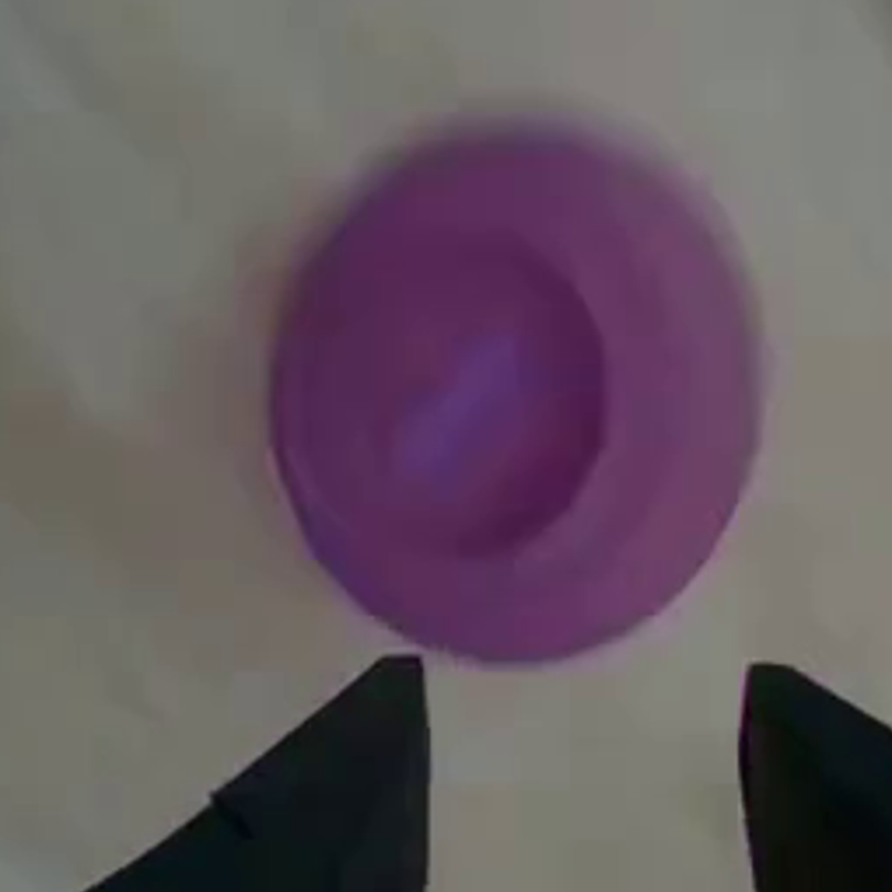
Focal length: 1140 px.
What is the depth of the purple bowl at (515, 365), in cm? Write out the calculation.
Actual size ≈ 14.0 cm
Edge pixels: (515, 124), (515, 659)
Apparent size = 659 − 124 = 535 px
Depth = focal length × actual size / apparent size = 1140 × 14.0 / 535 = 29.8 cm
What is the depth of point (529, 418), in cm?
29.8
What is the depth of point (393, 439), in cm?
28.4
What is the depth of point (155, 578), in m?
0.267
